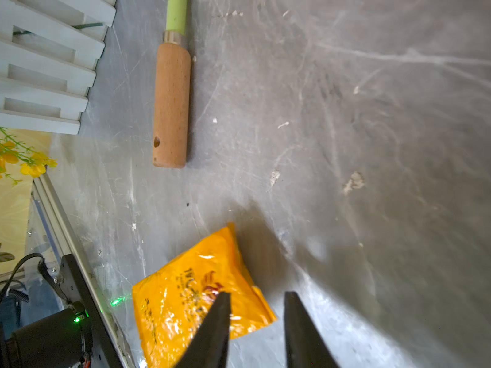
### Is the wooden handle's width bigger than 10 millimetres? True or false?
True.

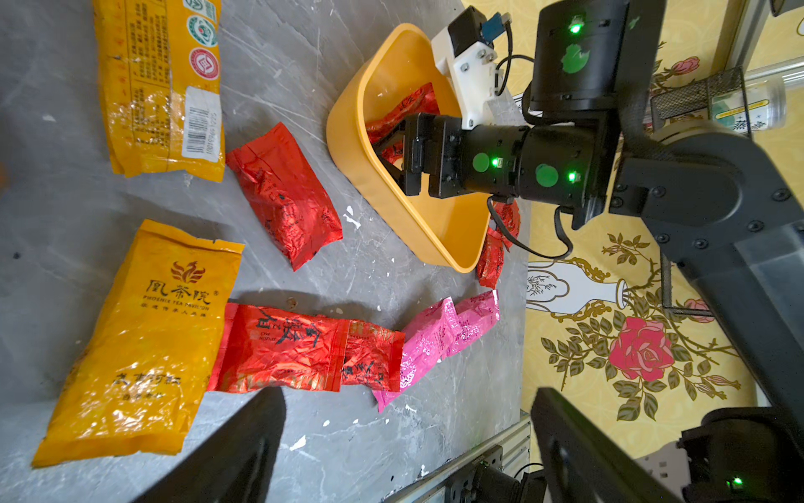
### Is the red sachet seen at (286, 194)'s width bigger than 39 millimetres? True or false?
True.

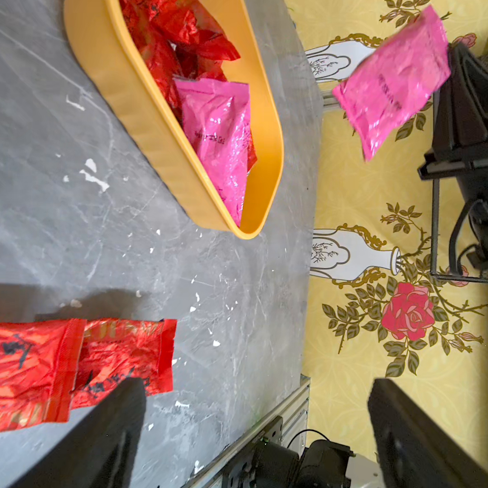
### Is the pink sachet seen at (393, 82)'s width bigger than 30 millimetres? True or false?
True.

